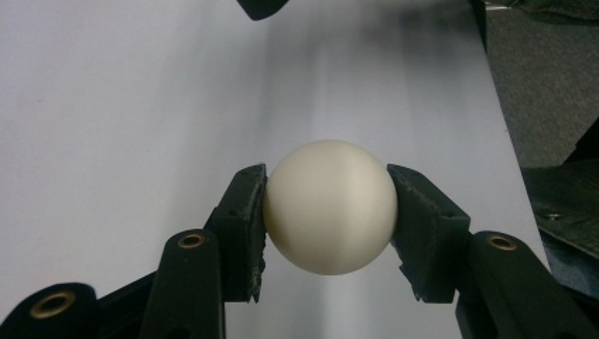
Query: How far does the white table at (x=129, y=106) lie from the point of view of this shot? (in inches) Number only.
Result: 10.1
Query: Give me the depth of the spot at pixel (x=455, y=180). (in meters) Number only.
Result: 0.196
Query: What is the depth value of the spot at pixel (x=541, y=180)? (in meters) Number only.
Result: 0.336
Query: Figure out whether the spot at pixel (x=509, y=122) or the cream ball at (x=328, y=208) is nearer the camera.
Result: cream ball at (x=328, y=208)
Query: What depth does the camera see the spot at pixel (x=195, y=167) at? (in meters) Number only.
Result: 0.224
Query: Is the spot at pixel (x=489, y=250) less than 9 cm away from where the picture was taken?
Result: yes
